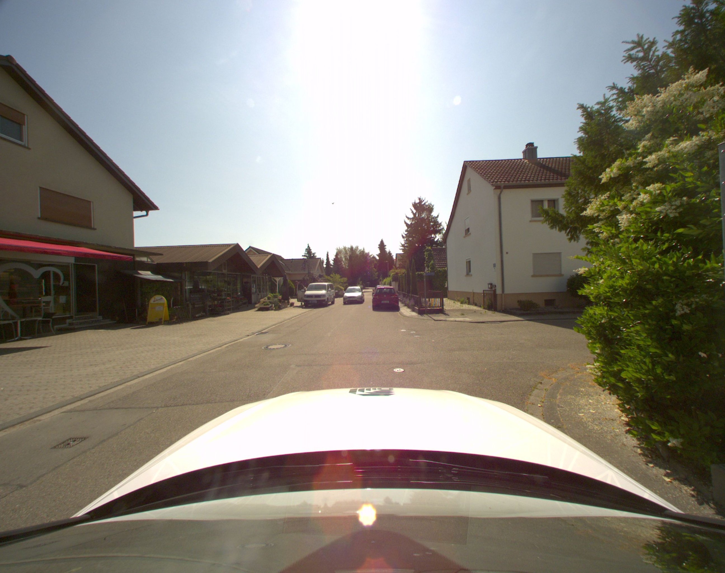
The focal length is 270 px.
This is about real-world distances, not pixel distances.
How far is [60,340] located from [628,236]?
48.9 feet

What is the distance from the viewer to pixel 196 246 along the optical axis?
19.0 m

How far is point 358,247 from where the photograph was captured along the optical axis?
6602cm

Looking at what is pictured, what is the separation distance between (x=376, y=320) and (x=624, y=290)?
1007cm

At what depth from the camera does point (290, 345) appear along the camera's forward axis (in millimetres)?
7378

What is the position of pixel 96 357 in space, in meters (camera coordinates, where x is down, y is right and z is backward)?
(1.86, -7.02, -7.01)

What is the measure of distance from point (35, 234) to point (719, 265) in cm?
1746

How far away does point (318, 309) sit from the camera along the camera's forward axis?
19.8 metres

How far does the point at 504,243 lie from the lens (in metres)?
14.1

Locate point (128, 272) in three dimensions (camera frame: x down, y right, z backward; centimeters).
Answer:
(-64, -1228, -1393)

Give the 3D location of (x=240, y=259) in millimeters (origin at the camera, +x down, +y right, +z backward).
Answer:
(-1864, -9549, -20436)

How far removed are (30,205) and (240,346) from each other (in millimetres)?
10654

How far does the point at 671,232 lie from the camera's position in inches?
88.4

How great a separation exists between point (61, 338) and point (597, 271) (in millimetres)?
14858

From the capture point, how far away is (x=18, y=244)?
8.28m

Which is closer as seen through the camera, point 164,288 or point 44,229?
point 44,229

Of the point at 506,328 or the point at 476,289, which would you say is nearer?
the point at 506,328

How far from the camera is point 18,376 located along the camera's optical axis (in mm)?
5478

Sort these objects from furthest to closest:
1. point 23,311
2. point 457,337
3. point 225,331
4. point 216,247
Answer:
1. point 216,247
2. point 23,311
3. point 225,331
4. point 457,337

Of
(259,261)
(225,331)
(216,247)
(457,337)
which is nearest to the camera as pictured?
(457,337)

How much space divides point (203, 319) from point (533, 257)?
17.9 m

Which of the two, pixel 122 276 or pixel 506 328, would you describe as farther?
pixel 122 276

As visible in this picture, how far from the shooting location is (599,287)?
2.54m
